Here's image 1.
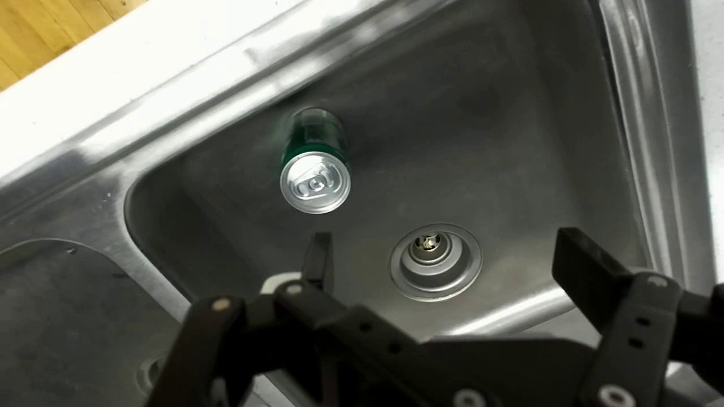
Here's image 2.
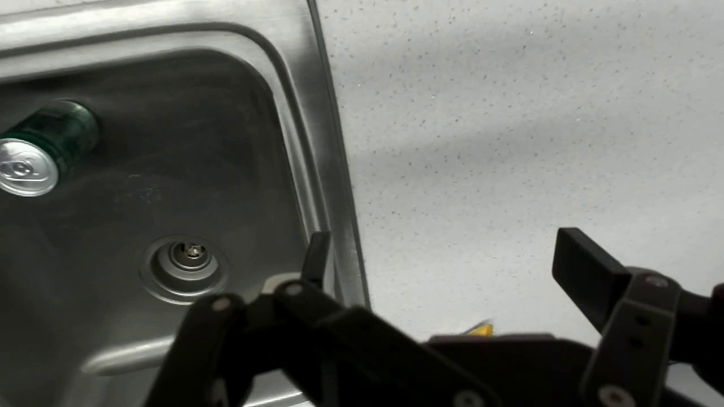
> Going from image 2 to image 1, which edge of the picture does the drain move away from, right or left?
left
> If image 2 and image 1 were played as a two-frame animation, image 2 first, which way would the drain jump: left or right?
right
